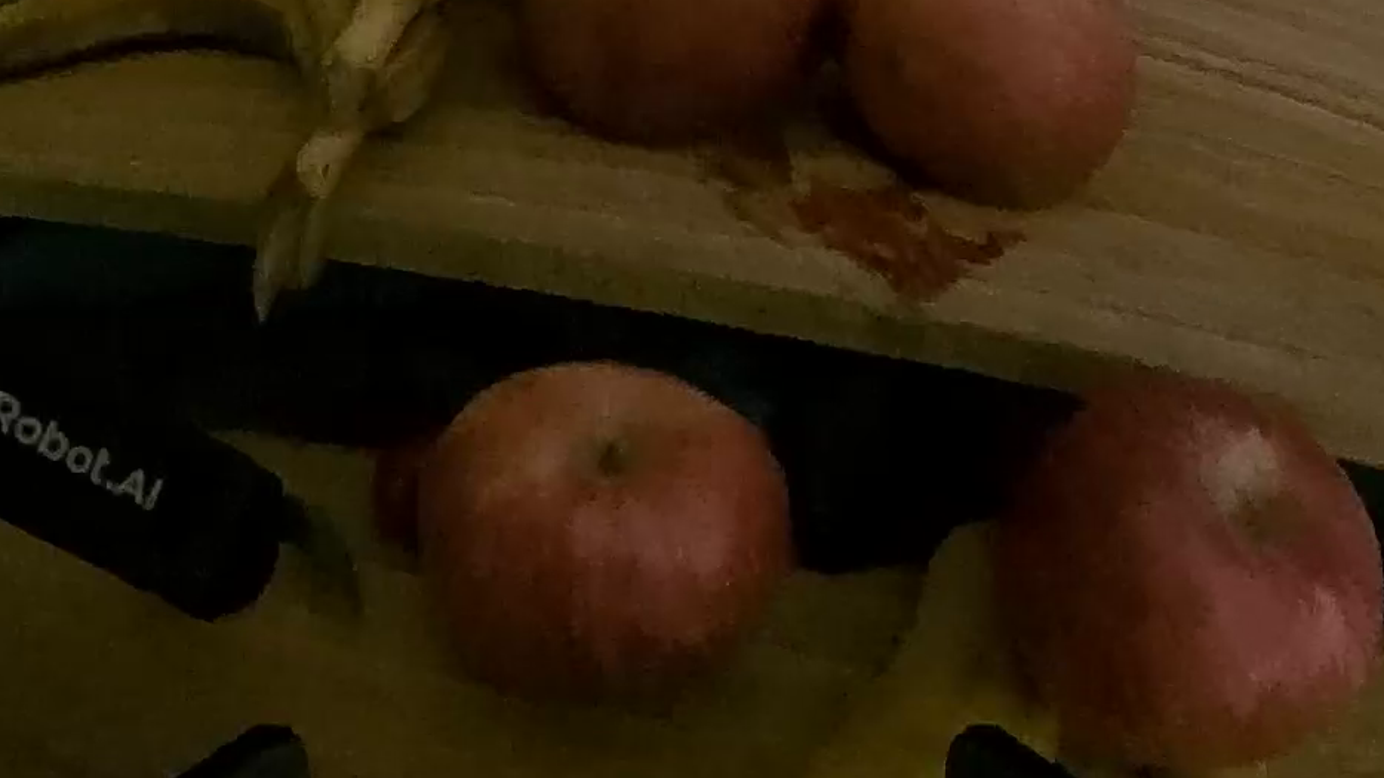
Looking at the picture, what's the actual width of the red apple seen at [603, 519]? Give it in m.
around 0.064 m
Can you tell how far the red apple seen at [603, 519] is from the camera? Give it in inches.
around 7.1 in
